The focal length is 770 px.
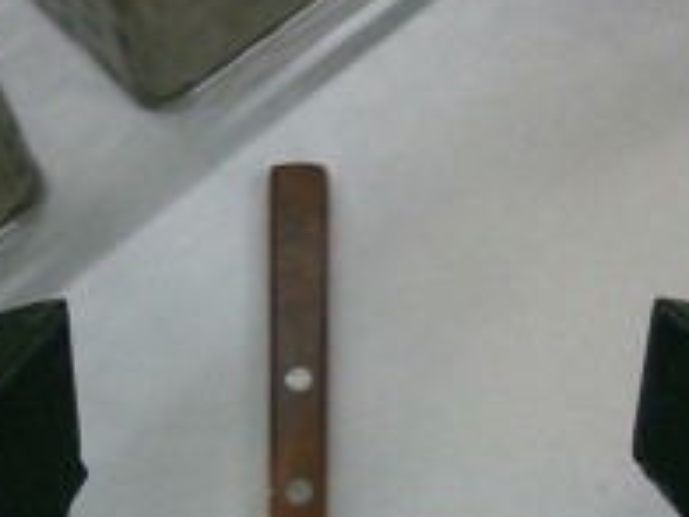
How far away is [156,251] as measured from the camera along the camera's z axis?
20.5 centimetres

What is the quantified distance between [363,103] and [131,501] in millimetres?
130

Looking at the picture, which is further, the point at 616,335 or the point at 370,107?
the point at 370,107

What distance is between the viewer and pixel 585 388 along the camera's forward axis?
0.20 meters

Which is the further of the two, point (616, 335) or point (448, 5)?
point (448, 5)

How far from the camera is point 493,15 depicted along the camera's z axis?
0.25 m

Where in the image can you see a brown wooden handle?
(297, 307)

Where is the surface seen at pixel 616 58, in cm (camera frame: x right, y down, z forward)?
(8.5, -6.3, 24.7)

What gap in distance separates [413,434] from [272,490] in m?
0.04

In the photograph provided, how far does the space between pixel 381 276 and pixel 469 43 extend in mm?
85

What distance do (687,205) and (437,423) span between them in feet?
0.33

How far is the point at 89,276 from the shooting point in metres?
0.20

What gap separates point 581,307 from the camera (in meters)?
0.21

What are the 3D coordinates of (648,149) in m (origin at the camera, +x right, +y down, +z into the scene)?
(0.090, -0.032, 0.233)

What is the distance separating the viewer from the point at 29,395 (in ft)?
0.27

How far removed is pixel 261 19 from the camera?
0.23m

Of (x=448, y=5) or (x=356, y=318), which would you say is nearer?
(x=356, y=318)

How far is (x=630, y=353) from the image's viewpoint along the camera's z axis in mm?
206
